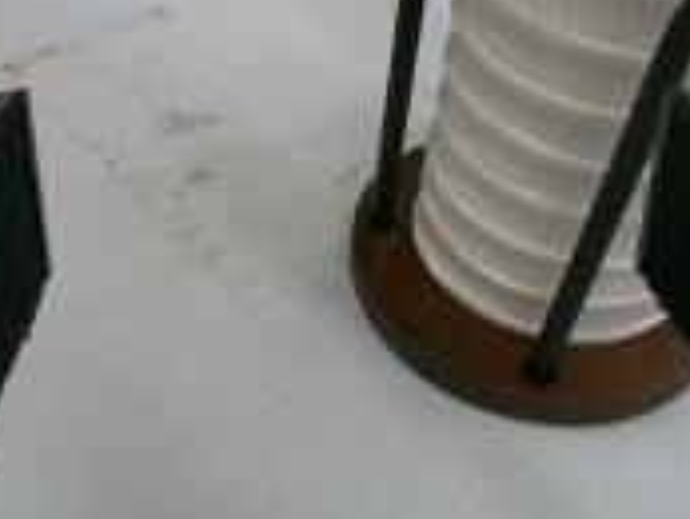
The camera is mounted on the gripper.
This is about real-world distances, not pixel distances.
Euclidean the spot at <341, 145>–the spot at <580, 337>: 4.3 in
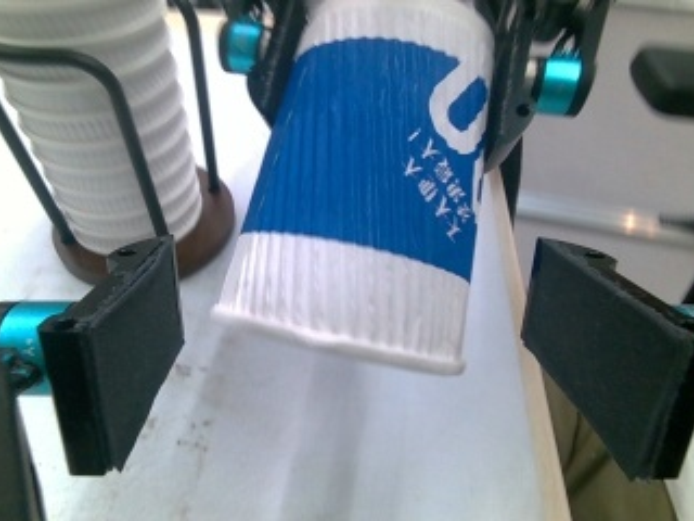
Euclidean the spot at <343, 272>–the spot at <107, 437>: 2.1 in
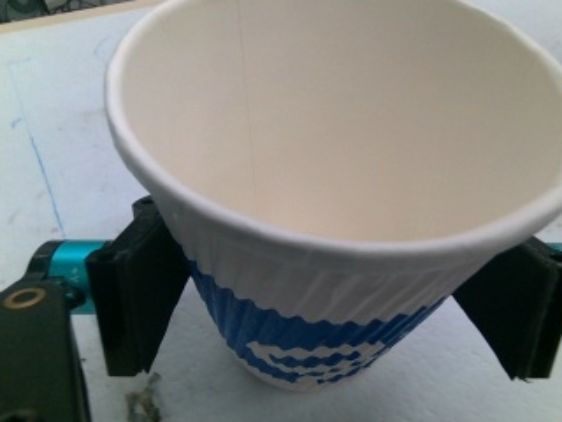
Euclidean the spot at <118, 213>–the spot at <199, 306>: 2.2 in
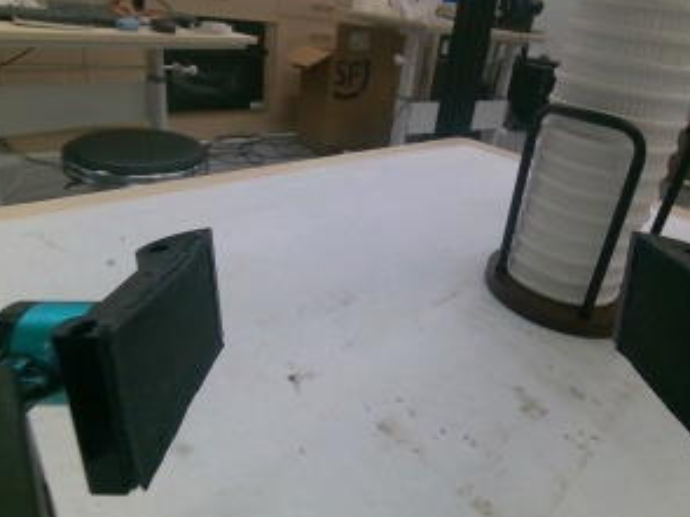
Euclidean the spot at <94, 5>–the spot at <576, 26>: 64.2 in
